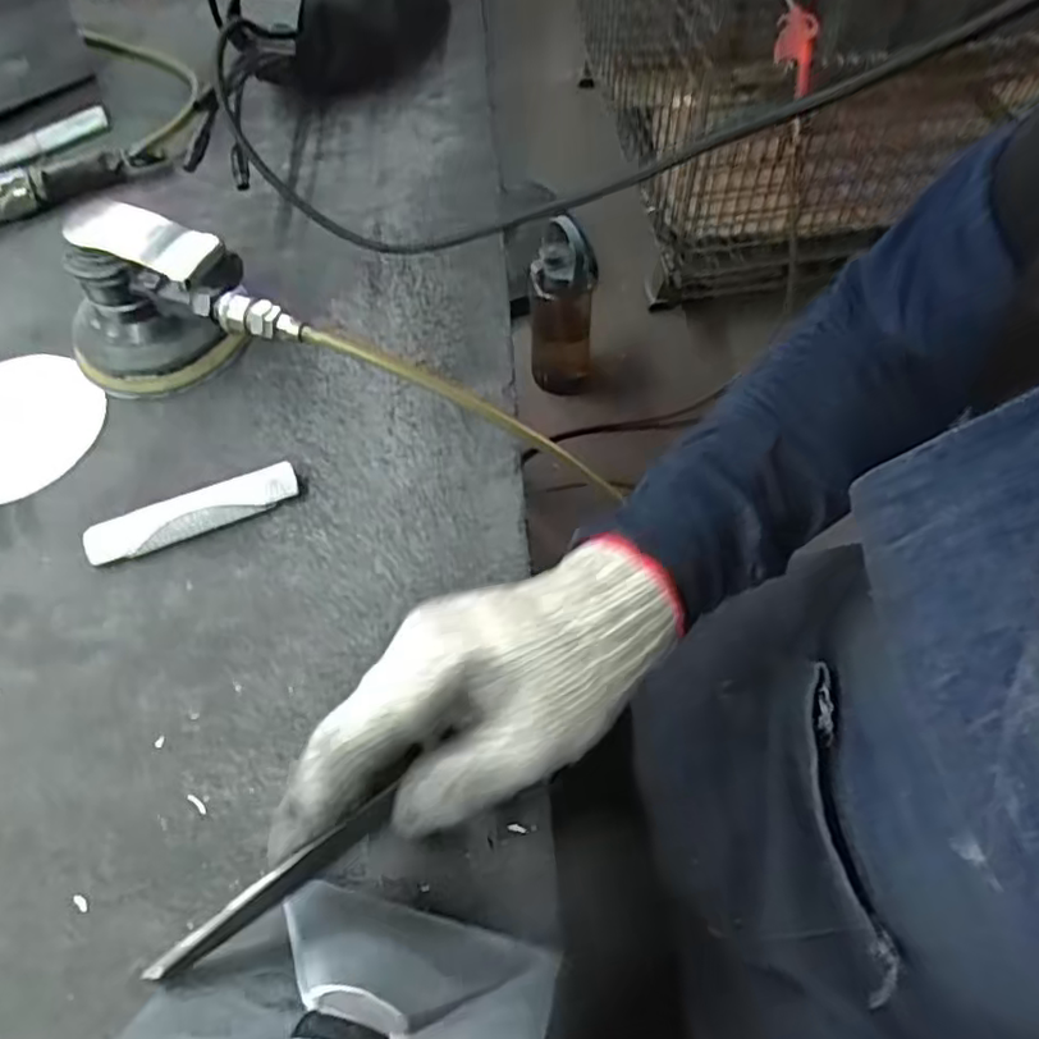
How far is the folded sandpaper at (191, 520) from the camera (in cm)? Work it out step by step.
Opposite edges: (84, 552), (297, 476)
Physical size ≈ 12.7 cm
Size in the image = √((297 - 84)² + (552 - 476)²) = 226 px
Focal length ≈ 750 px
Depth = focal length · physical size / size in the image = 750 · 12.7 / 226 = 42.1 cm
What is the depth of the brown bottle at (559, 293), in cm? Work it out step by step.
Opposite edges: (563, 213), (563, 394)
Physical size ≈ 33.8 cm
Size in the image = 394 - 213 = 181 px
Depth = focal length · physical size / size in the image = 750 · 33.8 / 181 = 140.1 cm
